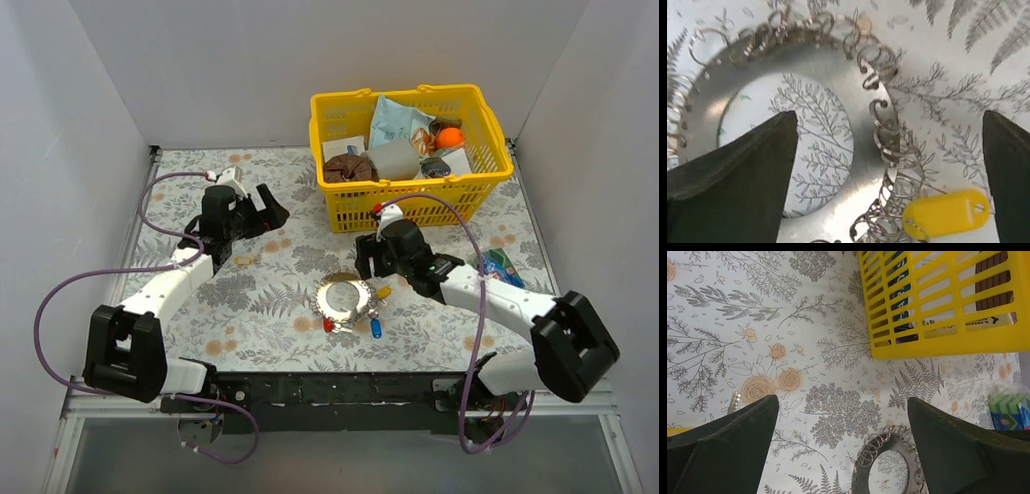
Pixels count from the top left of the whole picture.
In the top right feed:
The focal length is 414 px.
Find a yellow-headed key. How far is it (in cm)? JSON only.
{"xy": [946, 213], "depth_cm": 22.3}
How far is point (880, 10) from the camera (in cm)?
24.2
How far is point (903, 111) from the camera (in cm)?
23.8
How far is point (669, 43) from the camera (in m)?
0.263
